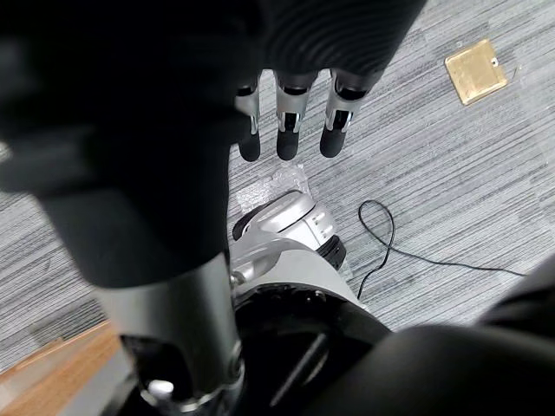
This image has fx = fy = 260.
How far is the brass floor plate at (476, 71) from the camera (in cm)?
61.0
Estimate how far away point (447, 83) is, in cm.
60.6
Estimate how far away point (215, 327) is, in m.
0.080
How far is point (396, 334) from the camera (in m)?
0.079
